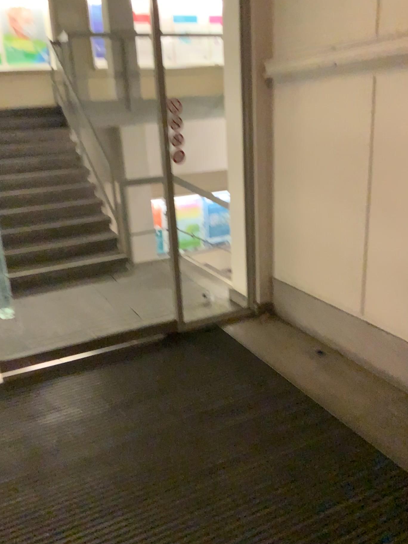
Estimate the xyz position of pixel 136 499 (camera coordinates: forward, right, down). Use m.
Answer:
(2.04, -0.29, 0.97)

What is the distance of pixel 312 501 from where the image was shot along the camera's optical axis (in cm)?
195

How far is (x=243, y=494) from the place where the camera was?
2018 mm

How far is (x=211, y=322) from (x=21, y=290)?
81.3 inches

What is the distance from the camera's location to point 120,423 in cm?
258

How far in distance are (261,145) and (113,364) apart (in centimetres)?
185

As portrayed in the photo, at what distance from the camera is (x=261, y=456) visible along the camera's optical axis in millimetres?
2241

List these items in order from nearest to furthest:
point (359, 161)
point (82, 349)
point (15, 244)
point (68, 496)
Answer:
point (68, 496) < point (359, 161) < point (82, 349) < point (15, 244)

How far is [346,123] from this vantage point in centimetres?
270

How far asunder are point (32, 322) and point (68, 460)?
176cm

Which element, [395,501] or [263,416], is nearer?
[395,501]

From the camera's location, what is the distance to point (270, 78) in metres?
3.26

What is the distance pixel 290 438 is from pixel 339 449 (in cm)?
24

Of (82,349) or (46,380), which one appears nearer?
(46,380)

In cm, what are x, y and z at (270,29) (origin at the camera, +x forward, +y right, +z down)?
(315, 44, -161)

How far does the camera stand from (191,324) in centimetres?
369

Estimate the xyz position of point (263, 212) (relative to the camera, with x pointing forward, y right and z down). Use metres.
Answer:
(3.52, 0.44, -0.44)

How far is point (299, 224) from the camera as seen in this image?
330cm

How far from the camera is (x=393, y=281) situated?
2.61 meters

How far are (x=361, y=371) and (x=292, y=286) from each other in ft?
2.77

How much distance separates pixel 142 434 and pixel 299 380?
98cm

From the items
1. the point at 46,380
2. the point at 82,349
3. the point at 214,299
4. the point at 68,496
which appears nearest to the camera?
the point at 68,496

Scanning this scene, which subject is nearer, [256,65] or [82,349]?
[256,65]
